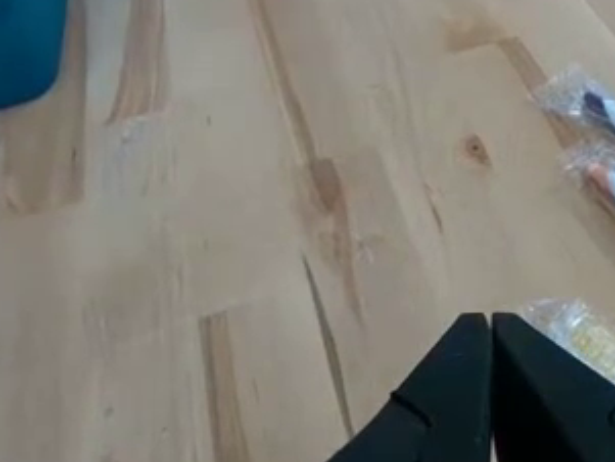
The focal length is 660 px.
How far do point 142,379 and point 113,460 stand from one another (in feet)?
0.097

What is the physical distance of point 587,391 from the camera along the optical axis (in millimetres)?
71

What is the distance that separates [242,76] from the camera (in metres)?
0.350

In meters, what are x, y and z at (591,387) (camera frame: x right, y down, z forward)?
(0.033, 0.018, 0.073)

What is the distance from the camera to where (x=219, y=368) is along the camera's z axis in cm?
24.7

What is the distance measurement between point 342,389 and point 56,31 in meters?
0.269

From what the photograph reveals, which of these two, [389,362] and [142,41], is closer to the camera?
[389,362]

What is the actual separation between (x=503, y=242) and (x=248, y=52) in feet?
0.599

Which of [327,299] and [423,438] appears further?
[327,299]

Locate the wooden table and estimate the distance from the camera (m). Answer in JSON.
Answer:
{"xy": [483, 219], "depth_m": 0.258}

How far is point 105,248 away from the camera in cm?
29.7

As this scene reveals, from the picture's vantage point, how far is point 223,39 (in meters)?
0.374

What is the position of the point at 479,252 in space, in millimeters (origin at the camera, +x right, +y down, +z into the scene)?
(66, 8, 250)

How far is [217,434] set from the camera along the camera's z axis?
0.231 meters

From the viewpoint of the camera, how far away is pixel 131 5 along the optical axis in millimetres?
415

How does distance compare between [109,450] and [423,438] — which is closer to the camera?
[423,438]

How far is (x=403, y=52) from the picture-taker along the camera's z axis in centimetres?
33.5

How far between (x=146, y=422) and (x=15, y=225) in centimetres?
12.4
